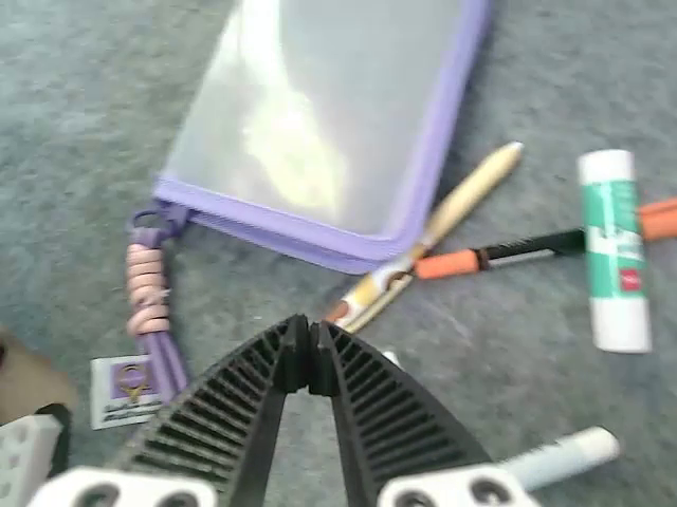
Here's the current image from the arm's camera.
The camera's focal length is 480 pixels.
Prompt: Not the pixel distance, the real one: how far is the orange-and-black pen at <497, 254> from the white marker at <555, 456>?
Response: 8.8 cm

Prompt: Which of the white marker at <555, 456> and the spot at <307, 345> is at the front, depth-wise?
Response: The spot at <307, 345>

Prompt: When you look at this picture and think about how far things are from the camera, which would you say is nearer, the green-and-white glue stick at <614, 249> or the spot at <240, 176>?
Response: The green-and-white glue stick at <614, 249>

Prompt: Where along the depth axis is the tag at <128, 389>, counting from the camera?
Response: 20.6 cm

Prompt: Please report how much more distance separates the camera from the spot at <132, 93> than from the orange-and-black pen at <497, 254>.
Response: 6.1 cm

Prompt: Kindly provide the distance between the tag at <128, 389> and the spot at <276, 60>.
Response: 19.7 cm

Prompt: In this image, is the spot at <220, 486> over 15 cm away from the camera? (yes/no)
Response: No

